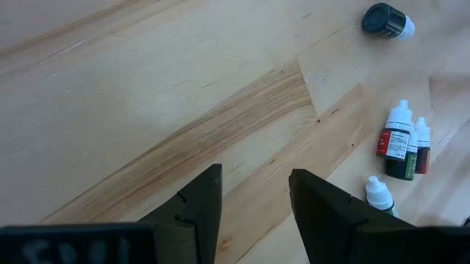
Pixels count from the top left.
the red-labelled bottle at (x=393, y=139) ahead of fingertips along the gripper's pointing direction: 7 centimeters
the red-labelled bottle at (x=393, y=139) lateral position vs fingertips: Right: 11 centimeters
